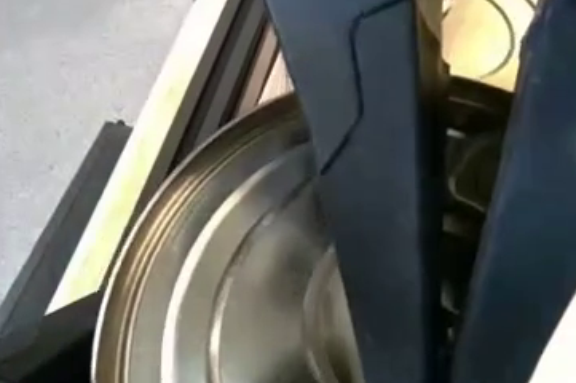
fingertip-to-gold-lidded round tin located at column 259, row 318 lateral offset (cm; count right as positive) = -2.2
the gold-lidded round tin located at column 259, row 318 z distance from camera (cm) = 7.4
